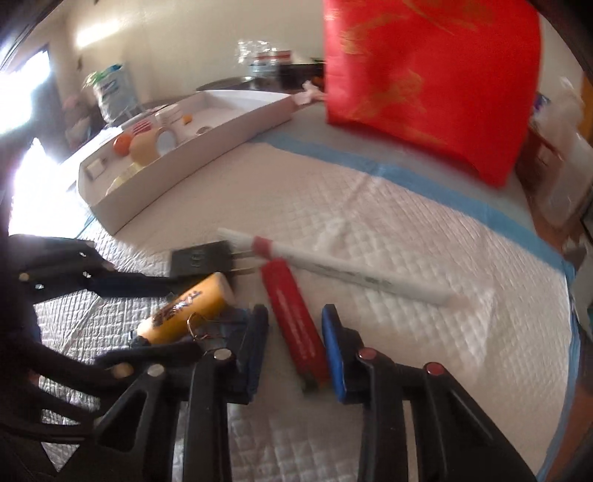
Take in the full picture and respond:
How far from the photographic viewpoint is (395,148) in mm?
246

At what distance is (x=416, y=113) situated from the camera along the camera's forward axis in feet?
0.63

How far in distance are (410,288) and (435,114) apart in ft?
0.63

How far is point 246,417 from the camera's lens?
0.09 metres

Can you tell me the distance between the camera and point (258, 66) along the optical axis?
0.41 m

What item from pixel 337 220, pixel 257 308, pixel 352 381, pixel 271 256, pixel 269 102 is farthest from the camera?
pixel 269 102

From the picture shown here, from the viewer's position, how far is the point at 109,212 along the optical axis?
162 mm

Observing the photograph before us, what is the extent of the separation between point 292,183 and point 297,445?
0.20 meters

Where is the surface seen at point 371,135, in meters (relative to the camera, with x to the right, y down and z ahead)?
(0.102, -0.154, 0.266)

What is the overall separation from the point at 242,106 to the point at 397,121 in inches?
10.74

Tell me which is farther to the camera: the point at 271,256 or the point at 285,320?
the point at 271,256

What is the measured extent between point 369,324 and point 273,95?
0.34 meters

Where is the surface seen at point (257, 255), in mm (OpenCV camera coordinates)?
(-25, 4, 153)

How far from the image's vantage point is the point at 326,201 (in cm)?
18.6

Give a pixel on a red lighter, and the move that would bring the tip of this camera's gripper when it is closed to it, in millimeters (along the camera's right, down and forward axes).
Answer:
[297,326], offset (0, 2, -17)

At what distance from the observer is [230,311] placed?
11.0cm

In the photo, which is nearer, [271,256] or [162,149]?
[271,256]

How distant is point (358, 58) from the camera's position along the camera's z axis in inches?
7.11
